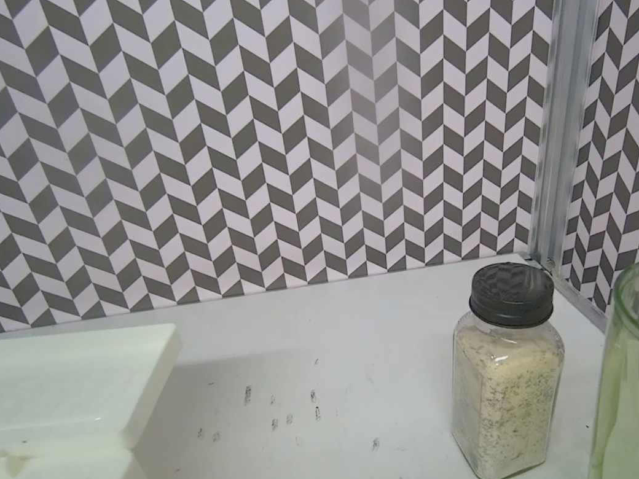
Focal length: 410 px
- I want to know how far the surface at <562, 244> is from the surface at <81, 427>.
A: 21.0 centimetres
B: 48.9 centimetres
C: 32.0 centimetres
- B
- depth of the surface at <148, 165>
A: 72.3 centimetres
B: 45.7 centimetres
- B
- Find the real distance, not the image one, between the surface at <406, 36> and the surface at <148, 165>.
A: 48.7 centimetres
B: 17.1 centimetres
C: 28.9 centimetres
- C
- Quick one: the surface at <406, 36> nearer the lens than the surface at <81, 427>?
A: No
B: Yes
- A
